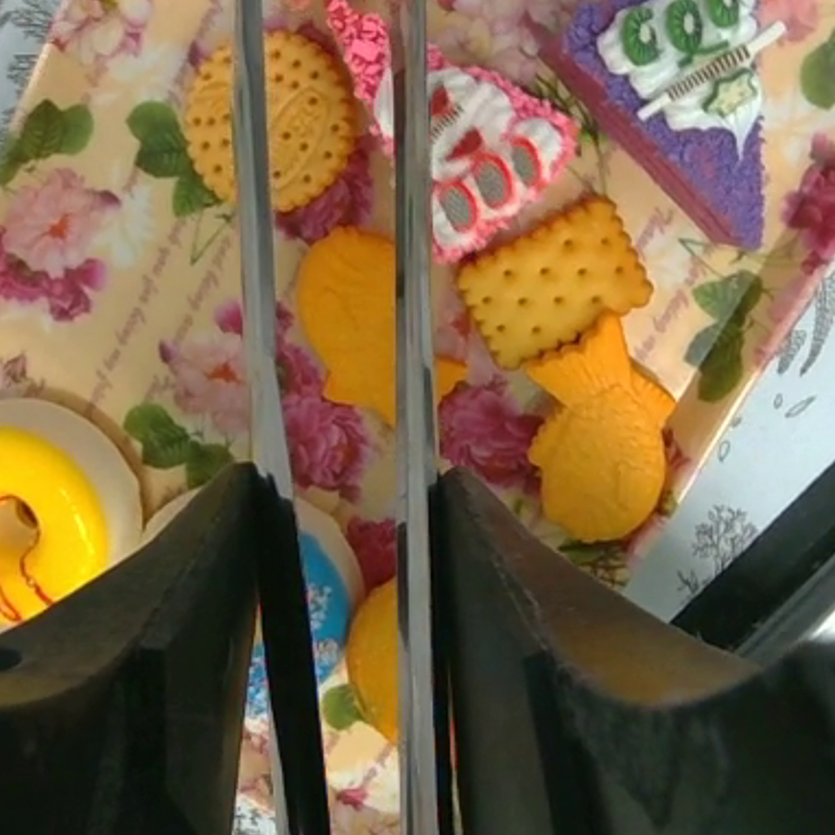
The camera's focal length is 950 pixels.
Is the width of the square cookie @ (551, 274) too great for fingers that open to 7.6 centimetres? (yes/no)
No
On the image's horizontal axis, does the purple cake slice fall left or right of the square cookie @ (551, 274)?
Right
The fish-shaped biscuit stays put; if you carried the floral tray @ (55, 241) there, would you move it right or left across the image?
Right
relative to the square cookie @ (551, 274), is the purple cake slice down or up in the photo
Up
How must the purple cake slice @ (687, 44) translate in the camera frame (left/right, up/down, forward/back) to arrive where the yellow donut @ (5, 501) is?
Left 17.6 centimetres, down 11.2 centimetres, forward 5.9 centimetres
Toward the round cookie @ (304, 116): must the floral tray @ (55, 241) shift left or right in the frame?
Right
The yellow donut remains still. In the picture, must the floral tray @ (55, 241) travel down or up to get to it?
Down
